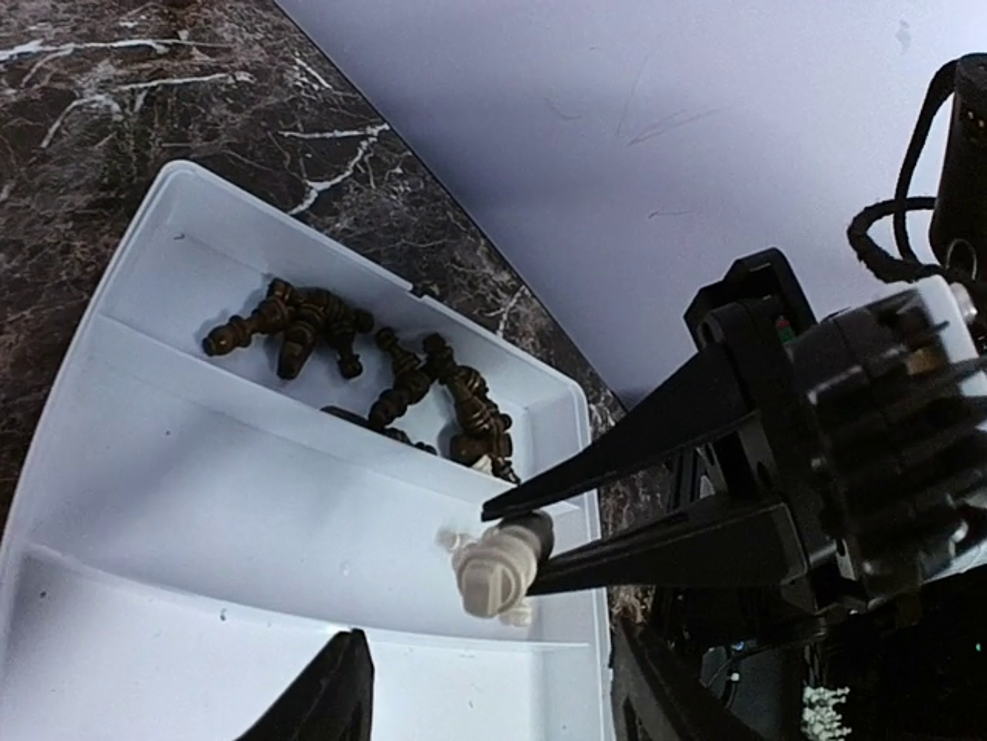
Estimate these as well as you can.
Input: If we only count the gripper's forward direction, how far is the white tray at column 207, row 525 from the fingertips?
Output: roughly 0.076 m
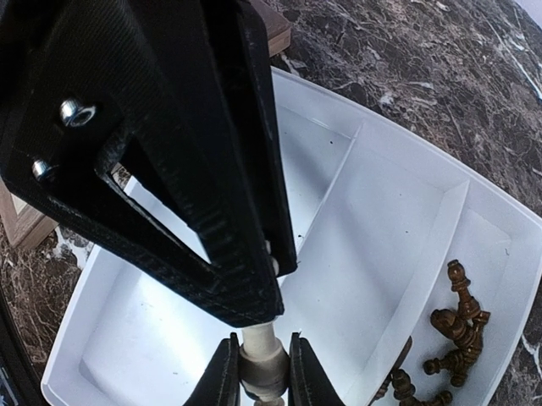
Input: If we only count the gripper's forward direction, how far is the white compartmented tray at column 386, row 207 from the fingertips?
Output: roughly 0.103 m
